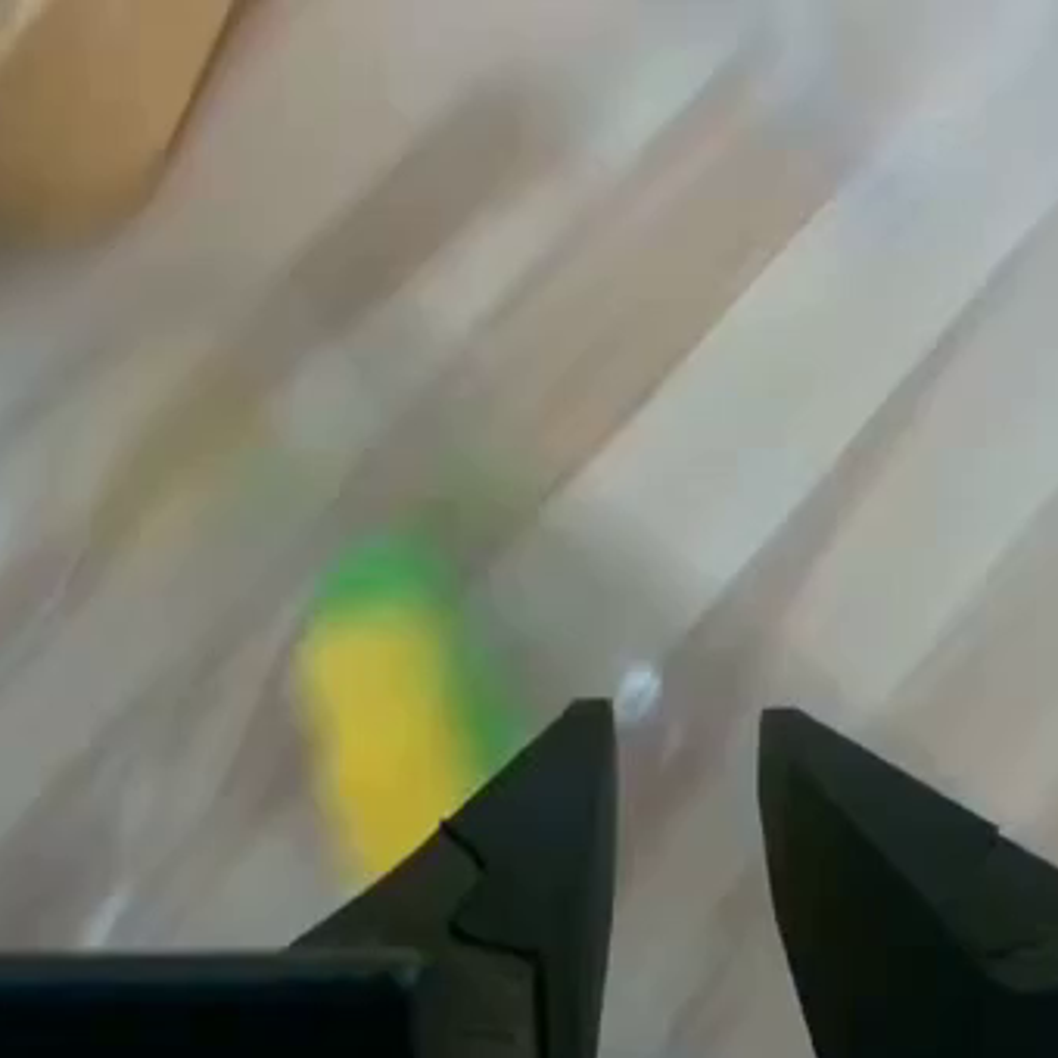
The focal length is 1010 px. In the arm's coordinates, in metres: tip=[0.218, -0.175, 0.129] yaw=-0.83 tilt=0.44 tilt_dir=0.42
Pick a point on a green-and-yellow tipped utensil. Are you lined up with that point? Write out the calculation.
Green-and-yellow tipped utensil: pixel (390, 683)
Where the gripper would land: (550, 683)
Gap right in the image: about -0.042 m
Gap up in the image: about 0.000 m
Image right, in the arm's axes = (cos(yaw), sin(yaw)) = (cos(-0.83), sin(-0.83)) = (0.675, -0.738)
Image up, in the arm's axes = (-sin(yaw), cos(yaw)) = (0.738, 0.675)
Move = gap right * image right + gap up * image up = -0.042 * (0.675, -0.738) + 0.000 * (0.738, 0.675) = (-0.028, 0.031) m
Target = tip + move = (0.218, -0.175) + (-0.028, 0.031) = (0.190, -0.144) m
Distance to move = sqrt((-0.028)^2 + 0.031^2) = 0.042 m
Lined up (within 0.02 m)? 0.042 >= 0.02, so no
